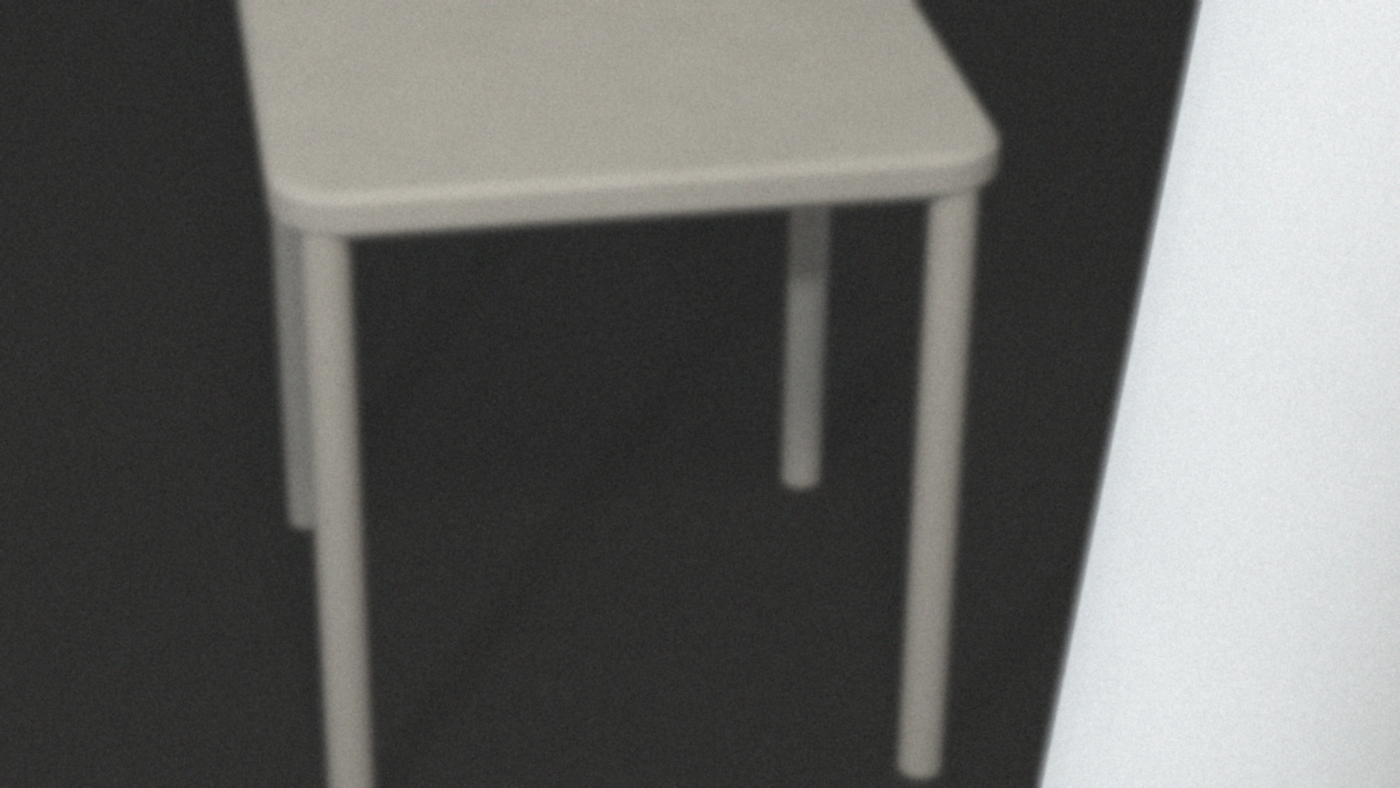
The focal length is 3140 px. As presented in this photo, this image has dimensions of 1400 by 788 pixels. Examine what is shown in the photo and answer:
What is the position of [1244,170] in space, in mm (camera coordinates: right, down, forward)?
(50, -21, 291)

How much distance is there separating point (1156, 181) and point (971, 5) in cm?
44.2

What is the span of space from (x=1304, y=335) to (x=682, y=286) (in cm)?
242.6

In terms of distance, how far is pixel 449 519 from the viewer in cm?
237.6

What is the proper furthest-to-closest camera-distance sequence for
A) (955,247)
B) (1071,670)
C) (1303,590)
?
(955,247) > (1071,670) > (1303,590)

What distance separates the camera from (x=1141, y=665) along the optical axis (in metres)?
0.322

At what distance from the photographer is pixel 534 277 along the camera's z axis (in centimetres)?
272.4

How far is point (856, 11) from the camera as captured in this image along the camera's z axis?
2.061 metres

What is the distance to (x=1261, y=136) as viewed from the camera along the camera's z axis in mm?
287

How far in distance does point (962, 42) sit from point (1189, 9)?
0.262 metres

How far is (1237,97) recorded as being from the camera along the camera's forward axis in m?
0.290

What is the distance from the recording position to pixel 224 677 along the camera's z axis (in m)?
2.189

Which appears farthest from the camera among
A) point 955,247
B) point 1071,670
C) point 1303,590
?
point 955,247

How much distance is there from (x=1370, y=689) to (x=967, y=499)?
6.933 ft

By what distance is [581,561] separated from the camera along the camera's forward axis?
91.62 inches

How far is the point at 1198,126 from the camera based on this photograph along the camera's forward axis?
29.9cm

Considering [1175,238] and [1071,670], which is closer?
[1175,238]

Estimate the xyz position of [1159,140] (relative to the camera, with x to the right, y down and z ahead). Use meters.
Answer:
(0.437, -0.241, 2.991)

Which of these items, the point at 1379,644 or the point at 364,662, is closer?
the point at 1379,644

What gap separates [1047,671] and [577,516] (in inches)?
15.42

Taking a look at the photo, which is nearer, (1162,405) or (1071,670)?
(1162,405)

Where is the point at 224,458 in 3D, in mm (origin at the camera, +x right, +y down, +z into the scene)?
(-370, 50, 2449)

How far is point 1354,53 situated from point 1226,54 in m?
0.018
